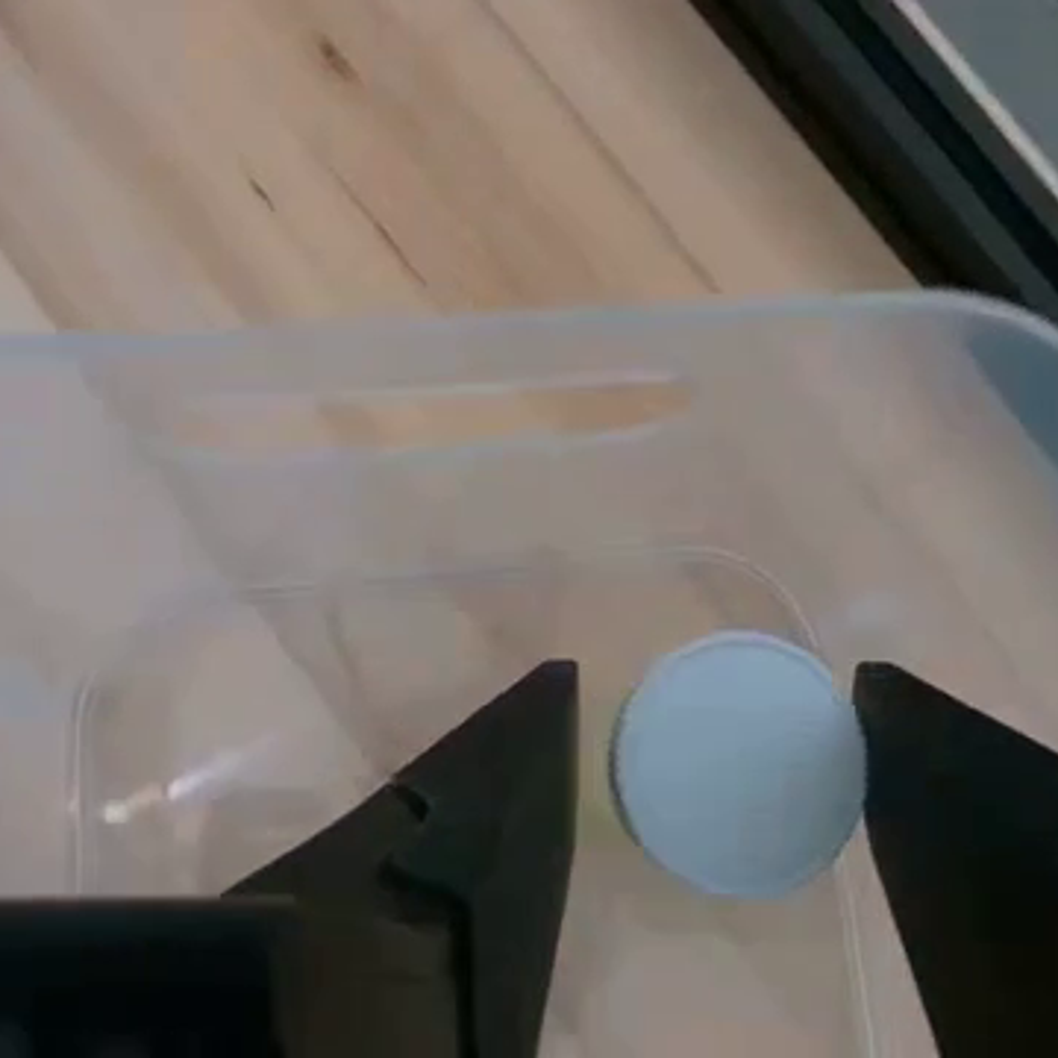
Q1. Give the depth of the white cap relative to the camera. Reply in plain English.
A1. The white cap is at a depth of 0.10 meters.

